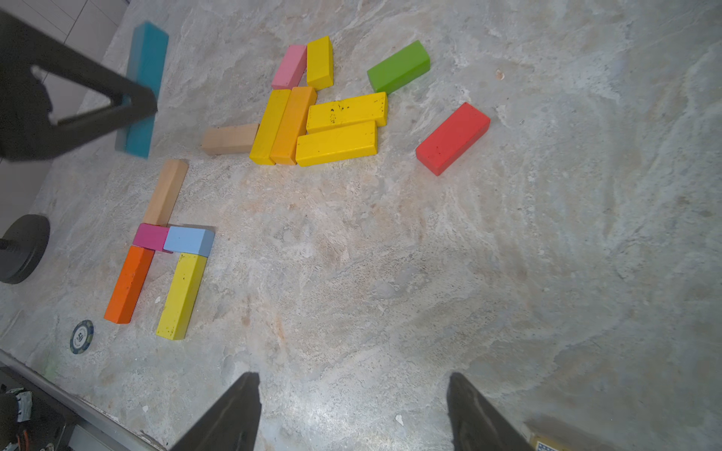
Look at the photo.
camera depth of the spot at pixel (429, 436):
188 millimeters
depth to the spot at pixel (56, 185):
477 millimeters
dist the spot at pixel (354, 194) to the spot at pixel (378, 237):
52 millimeters
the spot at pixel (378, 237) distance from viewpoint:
243 millimeters
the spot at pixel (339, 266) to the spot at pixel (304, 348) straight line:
78 millimeters
